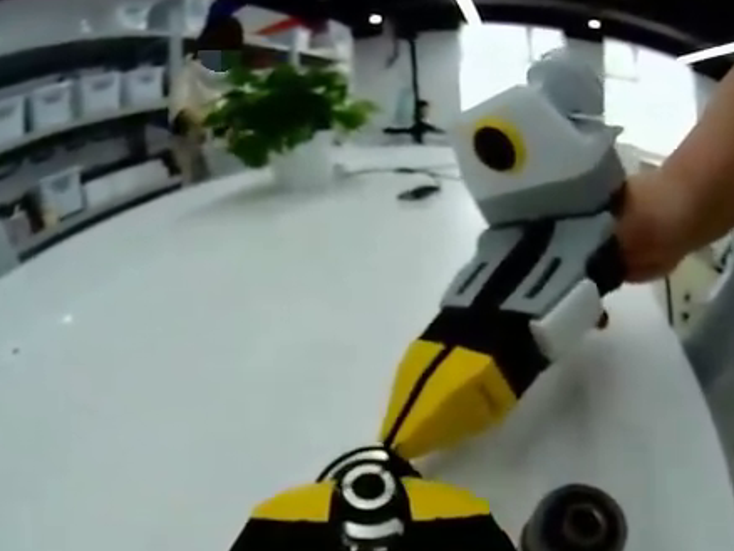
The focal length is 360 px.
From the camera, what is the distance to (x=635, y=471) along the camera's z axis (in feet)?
0.383

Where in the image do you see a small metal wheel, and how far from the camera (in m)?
(367, 488), 0.117 m

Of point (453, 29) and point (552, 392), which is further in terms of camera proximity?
point (453, 29)

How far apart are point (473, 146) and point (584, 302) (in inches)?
3.54

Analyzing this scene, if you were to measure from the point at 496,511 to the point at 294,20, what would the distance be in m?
4.557

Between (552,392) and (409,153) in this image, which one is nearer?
(552,392)

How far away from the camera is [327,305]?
281 millimetres

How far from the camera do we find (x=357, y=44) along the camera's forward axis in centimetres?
448.7

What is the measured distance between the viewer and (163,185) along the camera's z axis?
2.152 metres

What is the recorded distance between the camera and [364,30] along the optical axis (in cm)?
437.8

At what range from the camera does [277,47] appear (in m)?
2.776

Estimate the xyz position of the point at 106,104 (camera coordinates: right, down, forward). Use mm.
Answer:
(-1491, -1059, 1495)

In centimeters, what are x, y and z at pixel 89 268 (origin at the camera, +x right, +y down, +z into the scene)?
(-44.0, -2.6, 44.4)

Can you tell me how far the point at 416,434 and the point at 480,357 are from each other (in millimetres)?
36

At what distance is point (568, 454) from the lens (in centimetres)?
13.6

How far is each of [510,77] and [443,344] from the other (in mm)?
5255

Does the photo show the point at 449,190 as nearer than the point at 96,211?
Yes

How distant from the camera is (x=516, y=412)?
0.166m
